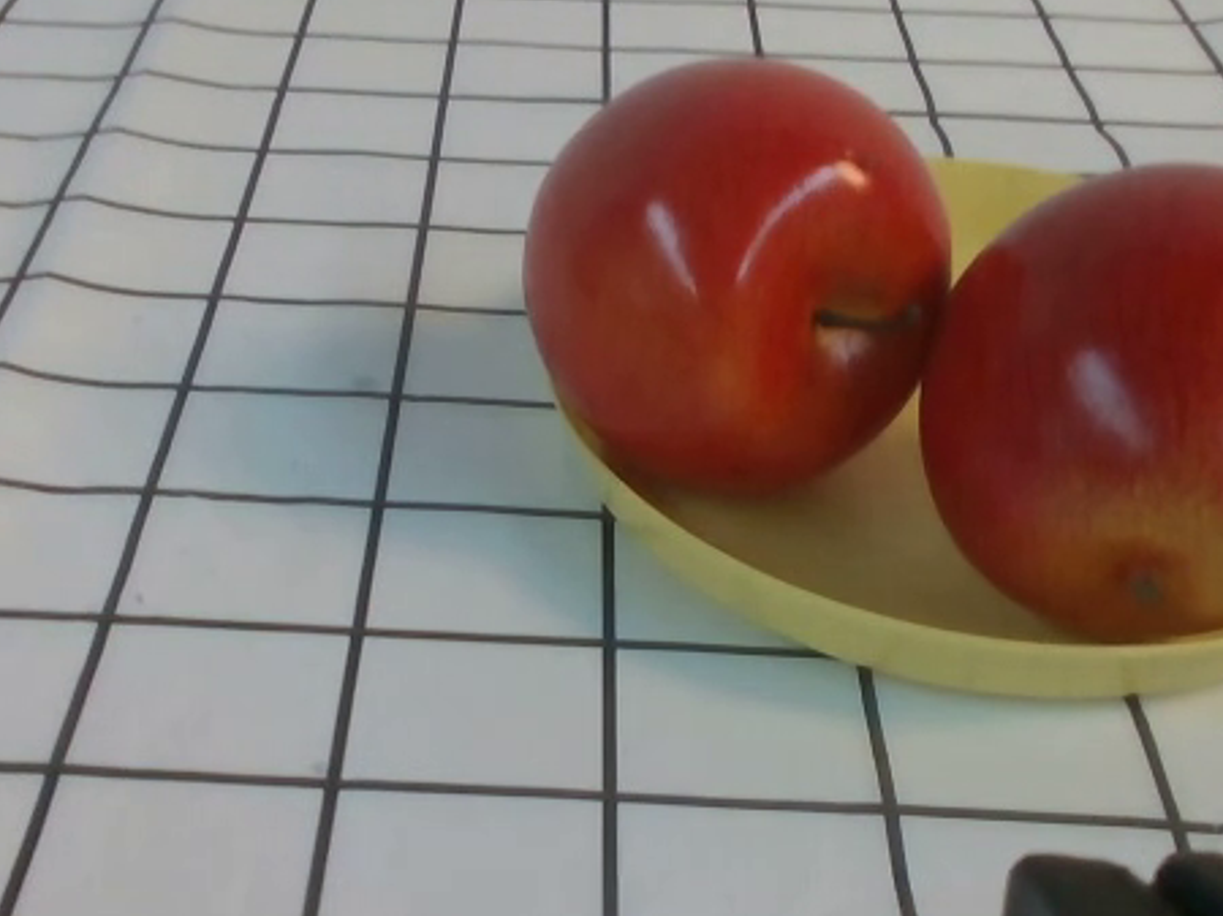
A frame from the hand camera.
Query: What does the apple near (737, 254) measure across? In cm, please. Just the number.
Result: 8.0
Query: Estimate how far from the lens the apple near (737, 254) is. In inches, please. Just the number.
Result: 11.5
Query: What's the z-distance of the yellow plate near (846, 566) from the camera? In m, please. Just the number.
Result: 0.334
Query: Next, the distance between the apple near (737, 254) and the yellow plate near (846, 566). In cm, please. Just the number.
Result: 7.4
